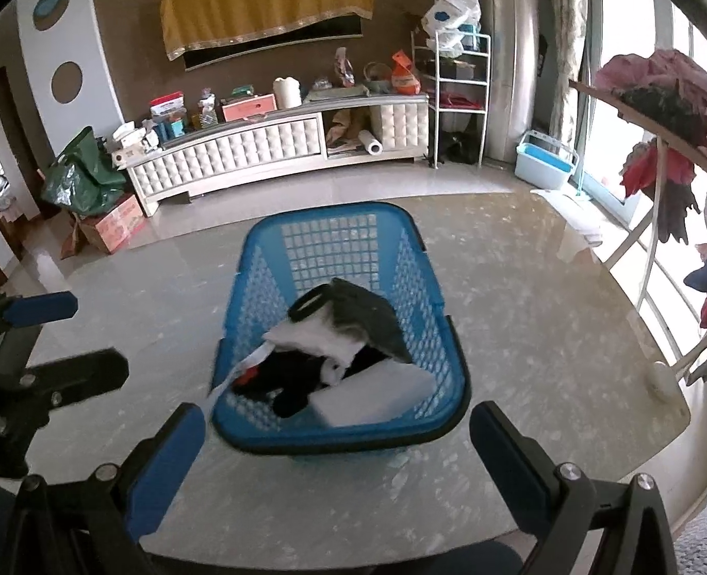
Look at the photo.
Prompt: Which is nearest the camera out of the surface at [205, 514] and the surface at [286, 257]?
Response: surface at [205, 514]

Prompt: Now determine: the surface at [148, 190] or the surface at [249, 488], which is farther from the camera?
Response: surface at [148, 190]

Prompt: How much farther from the viewer is the surface at [461, 172] than the surface at [463, 293] in cm? Digits only.
Response: 116.5

Prompt: Tell me the distance from the viewpoint to the surface at [447, 83]. (in cm) Digits only.
Response: 138.3

Prompt: distance from the surface at [447, 83] to the surface at [286, 257] in cm? Digits only.
Response: 158.4

